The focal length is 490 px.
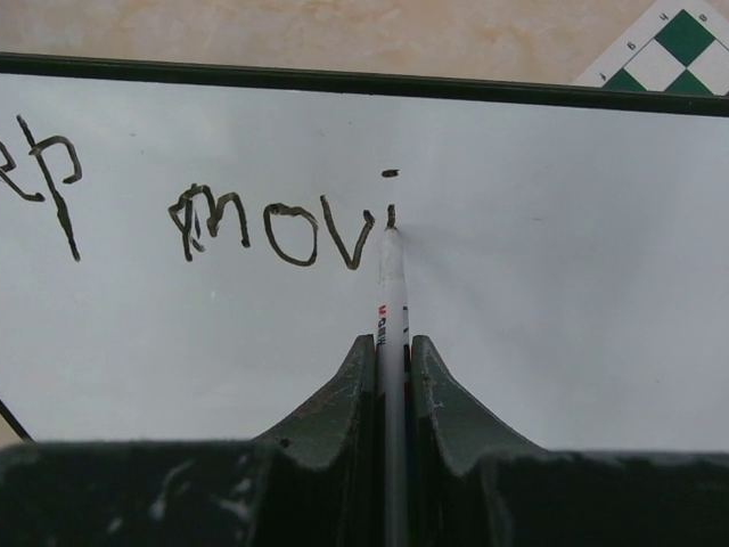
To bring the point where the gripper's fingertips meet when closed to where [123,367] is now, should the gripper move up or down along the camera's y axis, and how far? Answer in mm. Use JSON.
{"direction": "down", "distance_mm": 25}

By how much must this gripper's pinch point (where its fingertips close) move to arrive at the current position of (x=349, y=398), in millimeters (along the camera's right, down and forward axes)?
(-13, 1, -58)

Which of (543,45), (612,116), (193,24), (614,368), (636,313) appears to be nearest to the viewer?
(612,116)

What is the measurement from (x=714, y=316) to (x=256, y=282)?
0.188m

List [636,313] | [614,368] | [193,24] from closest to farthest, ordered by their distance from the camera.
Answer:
[636,313]
[614,368]
[193,24]

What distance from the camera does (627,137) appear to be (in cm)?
14.7

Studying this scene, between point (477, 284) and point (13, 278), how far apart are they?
0.649 ft

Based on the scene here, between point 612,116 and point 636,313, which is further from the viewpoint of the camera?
point 636,313

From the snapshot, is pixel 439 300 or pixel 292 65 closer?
pixel 439 300

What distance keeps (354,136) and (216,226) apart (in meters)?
0.067

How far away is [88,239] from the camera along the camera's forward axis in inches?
8.05

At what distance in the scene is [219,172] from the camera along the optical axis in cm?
17.7

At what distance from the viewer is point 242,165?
17.4 centimetres

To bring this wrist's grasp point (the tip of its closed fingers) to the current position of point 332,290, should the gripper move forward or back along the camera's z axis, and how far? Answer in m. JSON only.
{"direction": "forward", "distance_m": 0.056}

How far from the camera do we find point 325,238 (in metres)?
0.189

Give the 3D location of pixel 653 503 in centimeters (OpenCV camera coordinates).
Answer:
(1.8, 1.5, 2.9)

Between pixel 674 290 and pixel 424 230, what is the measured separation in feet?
0.335

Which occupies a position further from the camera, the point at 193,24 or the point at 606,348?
the point at 193,24

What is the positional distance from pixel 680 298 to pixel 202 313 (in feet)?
0.658

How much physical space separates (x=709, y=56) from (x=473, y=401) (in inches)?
17.29

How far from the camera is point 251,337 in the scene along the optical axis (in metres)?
0.229

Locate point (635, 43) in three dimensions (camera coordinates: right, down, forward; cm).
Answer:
(22.3, -19.0, 38.4)

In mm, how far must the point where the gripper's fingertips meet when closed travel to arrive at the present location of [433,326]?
65

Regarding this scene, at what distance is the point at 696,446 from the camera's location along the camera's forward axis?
0.801 ft

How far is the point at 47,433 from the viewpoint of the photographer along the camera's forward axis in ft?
0.993

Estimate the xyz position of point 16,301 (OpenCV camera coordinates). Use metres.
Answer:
(-0.154, 0.013, 0.233)

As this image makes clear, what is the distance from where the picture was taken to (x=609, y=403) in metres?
0.230
